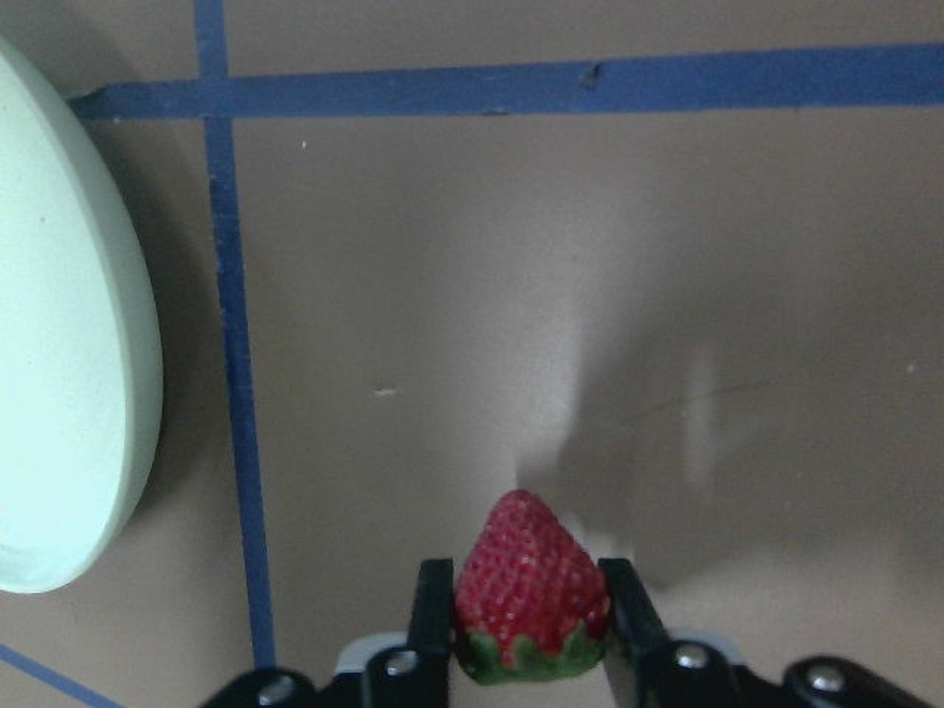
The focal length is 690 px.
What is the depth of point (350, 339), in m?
0.178
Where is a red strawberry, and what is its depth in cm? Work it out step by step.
Position in the image: (531, 592)
Opposite edges: (457, 590), (605, 581)
Apparent span = sqrt((605 - 457)^2 + (590 - 581)^2) = 148 px
Actual span ≈ 3.0 cm
Distance = focal length * actual span / apparent span = 690 * 3.0 / 148 = 14.0 cm
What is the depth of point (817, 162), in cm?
12.3
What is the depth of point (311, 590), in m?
0.208
